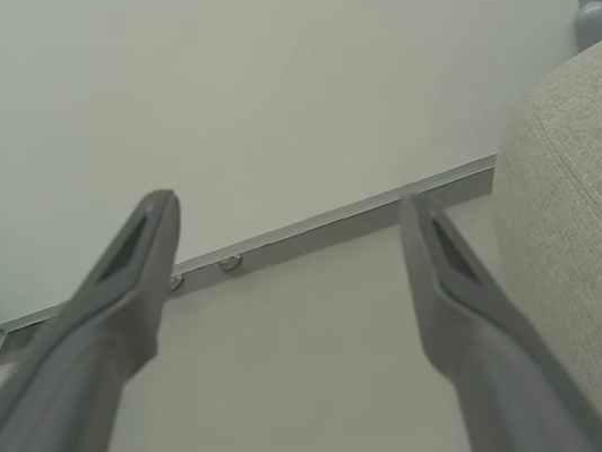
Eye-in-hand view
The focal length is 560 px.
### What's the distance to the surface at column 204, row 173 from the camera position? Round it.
Close to 72 cm.

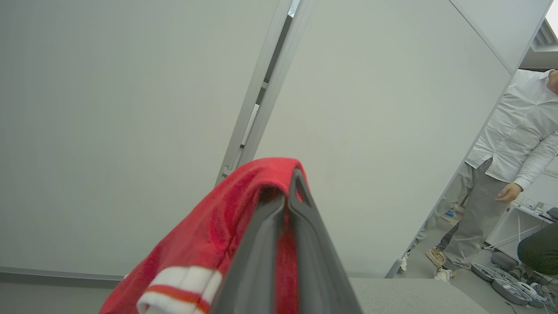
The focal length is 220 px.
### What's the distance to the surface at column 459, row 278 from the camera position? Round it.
Close to 165 cm.

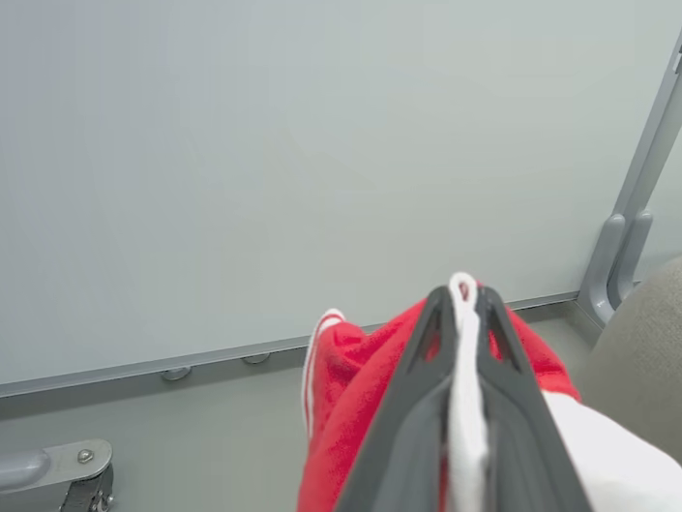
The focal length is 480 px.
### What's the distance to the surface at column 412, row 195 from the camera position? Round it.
Close to 59 cm.

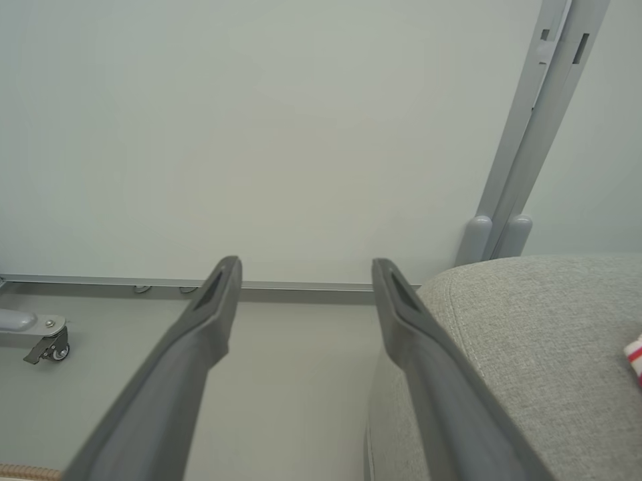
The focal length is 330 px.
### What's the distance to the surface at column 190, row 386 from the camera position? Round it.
Close to 7 cm.

